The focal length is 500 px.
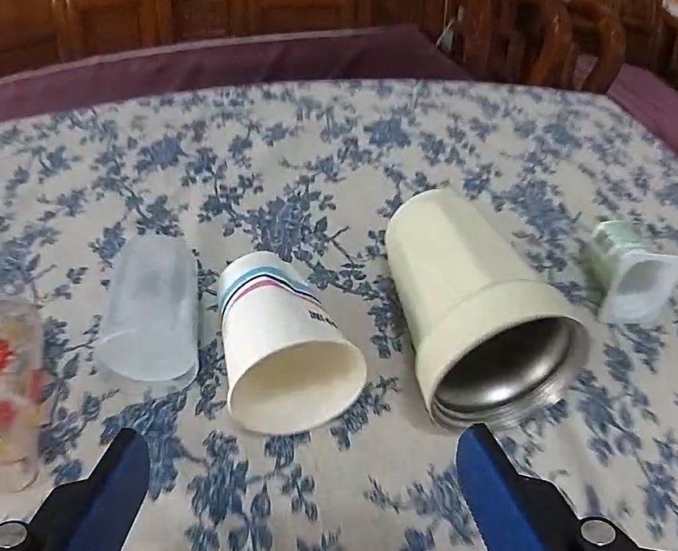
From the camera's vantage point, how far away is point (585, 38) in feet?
2.649

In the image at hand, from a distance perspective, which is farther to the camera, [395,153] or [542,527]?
[395,153]

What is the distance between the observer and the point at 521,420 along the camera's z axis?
273 mm

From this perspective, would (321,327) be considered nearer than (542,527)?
No

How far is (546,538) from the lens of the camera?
7.4 centimetres

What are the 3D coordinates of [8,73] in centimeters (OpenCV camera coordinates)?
(-83.3, -53.8, 98.8)

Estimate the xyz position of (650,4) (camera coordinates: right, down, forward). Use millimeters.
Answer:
(1026, -892, 1203)

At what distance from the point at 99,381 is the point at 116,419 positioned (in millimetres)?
32

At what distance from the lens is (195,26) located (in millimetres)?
1064

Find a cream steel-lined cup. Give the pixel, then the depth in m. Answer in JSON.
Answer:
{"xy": [476, 305], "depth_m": 0.227}

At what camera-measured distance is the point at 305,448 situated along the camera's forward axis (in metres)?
0.255

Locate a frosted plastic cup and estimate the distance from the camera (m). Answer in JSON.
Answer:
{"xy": [151, 313], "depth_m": 0.255}

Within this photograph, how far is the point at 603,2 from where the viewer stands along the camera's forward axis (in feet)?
3.913

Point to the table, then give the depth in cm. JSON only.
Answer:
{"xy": [274, 160], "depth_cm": 45.8}

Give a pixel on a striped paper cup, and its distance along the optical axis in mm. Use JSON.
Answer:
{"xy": [286, 345], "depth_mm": 221}

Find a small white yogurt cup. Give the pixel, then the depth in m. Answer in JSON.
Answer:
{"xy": [633, 273], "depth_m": 0.317}

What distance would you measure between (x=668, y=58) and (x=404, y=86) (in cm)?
123.6

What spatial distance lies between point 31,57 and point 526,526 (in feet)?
4.451

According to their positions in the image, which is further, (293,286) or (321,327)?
(293,286)

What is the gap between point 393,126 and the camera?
0.528m

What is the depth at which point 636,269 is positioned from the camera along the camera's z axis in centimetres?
31.6

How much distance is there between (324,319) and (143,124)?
0.386 meters
